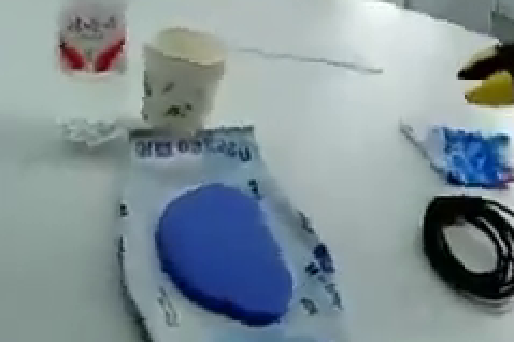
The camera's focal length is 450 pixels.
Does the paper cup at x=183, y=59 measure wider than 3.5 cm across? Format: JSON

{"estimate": true}

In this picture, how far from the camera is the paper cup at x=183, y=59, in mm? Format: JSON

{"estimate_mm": 308}

